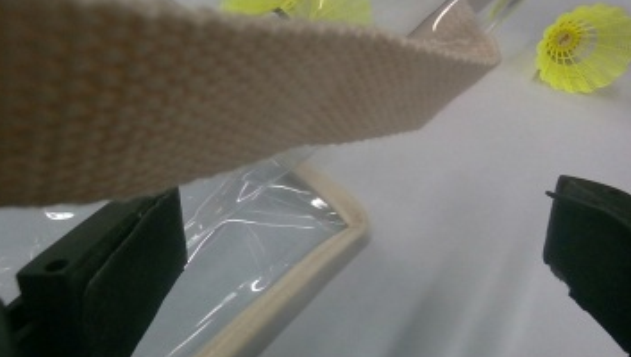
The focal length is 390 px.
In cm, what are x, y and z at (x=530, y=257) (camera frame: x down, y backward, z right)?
(3.8, -18.4, 10.3)

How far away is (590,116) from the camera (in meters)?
0.272

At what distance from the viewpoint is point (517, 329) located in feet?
0.522

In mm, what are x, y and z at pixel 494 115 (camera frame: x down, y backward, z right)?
(-44, -261, 123)

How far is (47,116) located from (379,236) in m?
0.164

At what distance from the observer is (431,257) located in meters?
0.179

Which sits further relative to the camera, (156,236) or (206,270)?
(206,270)

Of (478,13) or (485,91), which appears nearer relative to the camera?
(478,13)

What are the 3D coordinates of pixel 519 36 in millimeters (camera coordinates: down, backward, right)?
(-131, -347, 188)

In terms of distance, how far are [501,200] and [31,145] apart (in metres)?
0.215

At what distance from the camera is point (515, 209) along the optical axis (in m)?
0.204

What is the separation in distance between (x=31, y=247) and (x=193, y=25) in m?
0.177

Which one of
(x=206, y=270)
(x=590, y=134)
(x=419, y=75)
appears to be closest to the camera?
(x=419, y=75)

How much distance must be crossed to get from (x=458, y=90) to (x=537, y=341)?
126 mm

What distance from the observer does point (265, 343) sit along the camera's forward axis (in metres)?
0.144

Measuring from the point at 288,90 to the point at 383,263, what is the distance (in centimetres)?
13.9

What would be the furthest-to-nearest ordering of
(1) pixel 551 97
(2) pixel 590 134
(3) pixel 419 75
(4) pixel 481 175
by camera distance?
1. (1) pixel 551 97
2. (2) pixel 590 134
3. (4) pixel 481 175
4. (3) pixel 419 75

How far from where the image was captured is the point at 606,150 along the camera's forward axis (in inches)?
9.72

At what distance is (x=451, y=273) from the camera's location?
0.174 meters

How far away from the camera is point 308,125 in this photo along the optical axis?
2.51 inches

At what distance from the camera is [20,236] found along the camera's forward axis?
0.169 metres

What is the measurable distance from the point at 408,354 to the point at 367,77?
0.406 feet

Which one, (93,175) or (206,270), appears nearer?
(93,175)
